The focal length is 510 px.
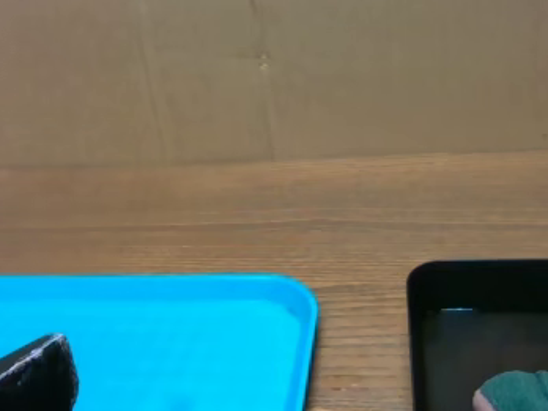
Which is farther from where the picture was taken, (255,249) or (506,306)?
(255,249)

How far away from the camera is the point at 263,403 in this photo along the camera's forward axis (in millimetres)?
318

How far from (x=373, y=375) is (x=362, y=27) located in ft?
1.271

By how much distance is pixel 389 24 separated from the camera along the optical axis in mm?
551

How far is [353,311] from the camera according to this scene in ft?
1.259

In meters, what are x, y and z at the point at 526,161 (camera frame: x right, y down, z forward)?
(0.288, -0.050, 0.555)

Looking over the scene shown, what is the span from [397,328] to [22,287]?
1.042 ft

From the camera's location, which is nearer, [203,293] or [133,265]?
[203,293]

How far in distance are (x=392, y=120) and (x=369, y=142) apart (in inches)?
1.59

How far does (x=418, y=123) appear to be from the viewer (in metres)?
0.596

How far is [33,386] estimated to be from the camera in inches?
3.43

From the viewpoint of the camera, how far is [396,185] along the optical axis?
550mm

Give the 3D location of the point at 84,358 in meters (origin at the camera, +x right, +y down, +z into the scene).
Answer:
(-0.133, 0.107, 0.380)

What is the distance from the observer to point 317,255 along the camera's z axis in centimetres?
45.5

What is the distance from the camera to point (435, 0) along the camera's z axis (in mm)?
528

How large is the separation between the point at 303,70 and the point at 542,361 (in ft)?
1.340

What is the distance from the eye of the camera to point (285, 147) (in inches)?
25.60

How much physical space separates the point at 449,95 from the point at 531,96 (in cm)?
9.1

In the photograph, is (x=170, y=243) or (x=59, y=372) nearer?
(x=59, y=372)

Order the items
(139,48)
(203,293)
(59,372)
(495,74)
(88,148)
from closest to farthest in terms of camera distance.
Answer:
(59,372) < (203,293) < (495,74) < (139,48) < (88,148)

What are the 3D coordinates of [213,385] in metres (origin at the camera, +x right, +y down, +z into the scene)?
(-0.038, 0.115, 0.339)

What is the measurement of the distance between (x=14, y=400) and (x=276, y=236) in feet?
1.352

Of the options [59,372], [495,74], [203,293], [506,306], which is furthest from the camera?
[495,74]
